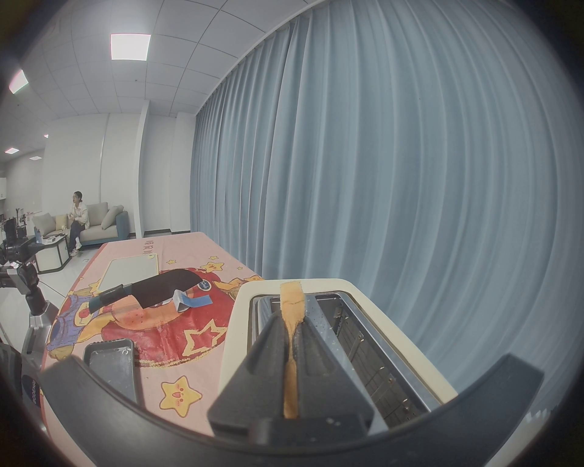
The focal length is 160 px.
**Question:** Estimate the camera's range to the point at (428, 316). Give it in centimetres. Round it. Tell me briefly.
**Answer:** Around 52 cm.

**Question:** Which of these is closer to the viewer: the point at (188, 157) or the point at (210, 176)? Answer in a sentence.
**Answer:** I'd say the point at (210, 176).

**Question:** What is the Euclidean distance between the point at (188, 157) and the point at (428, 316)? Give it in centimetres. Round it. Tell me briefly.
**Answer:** Approximately 440 cm.

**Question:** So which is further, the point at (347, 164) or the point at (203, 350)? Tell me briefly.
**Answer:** The point at (347, 164), I'd say.

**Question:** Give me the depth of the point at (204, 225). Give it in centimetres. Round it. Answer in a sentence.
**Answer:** It's 248 cm away.

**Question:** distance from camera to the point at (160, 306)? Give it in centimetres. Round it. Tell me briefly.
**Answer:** 27 cm from the camera.

